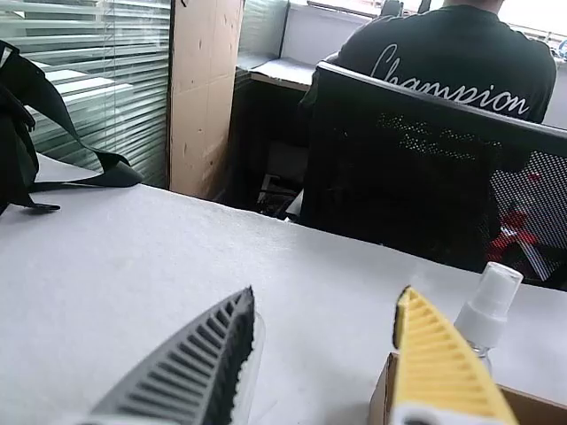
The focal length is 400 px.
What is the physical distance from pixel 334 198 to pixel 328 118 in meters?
0.139

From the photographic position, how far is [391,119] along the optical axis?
19.94 inches

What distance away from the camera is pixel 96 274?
0.365 meters

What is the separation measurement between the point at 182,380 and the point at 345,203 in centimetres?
55.6

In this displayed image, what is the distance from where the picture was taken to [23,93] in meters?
0.441

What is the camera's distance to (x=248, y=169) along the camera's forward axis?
1817 mm

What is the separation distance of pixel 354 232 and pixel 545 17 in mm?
1928

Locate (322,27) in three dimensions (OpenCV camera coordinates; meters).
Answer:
(0.177, -0.867, 1.868)

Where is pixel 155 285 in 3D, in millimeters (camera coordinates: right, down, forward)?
(-118, 66, 366)

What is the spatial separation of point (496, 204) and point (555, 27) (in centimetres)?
188.7

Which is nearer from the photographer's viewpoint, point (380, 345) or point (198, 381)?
point (198, 381)

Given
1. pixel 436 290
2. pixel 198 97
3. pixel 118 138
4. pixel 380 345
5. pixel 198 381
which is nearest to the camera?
pixel 198 381

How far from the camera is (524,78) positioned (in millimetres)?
720

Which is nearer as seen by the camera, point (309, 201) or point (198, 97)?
point (309, 201)

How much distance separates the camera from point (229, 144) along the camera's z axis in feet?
4.772

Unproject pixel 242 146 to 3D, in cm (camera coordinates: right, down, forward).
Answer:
(-17.2, -27.1, 162.1)

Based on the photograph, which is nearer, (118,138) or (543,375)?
(543,375)

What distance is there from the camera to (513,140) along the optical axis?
1.576ft

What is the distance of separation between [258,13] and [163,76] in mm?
716

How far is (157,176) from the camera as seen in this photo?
3.367 feet

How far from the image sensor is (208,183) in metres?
1.345

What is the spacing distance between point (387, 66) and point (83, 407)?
2.384 ft

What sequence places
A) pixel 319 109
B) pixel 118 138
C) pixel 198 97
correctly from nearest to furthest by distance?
pixel 319 109
pixel 118 138
pixel 198 97
